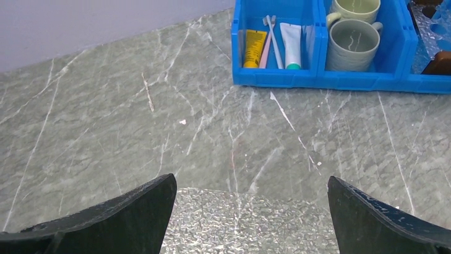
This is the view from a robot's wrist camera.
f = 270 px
**Question:** What distance along the pointing axis separates the jaws from the teal cap?
Options: 92.2 cm | 23.7 cm | 37.2 cm | 58.6 cm
**Answer:** 37.2 cm

**Question:** How far must the arm move sideways so the gripper is aligned with the teal cap?
Options: right: 6.5 cm | left: 6.5 cm
**Answer:** right: 6.5 cm

**Question:** How far does the arm still need to advance before the fingertips are even with the pink toothbrush?
Options: 23.2 cm | 40.8 cm | 71.7 cm | 13.2 cm
**Answer:** 40.8 cm

**Question:** How far does the pink toothbrush sit to either side of the jaws?
**Answer:** right: 0.9 cm

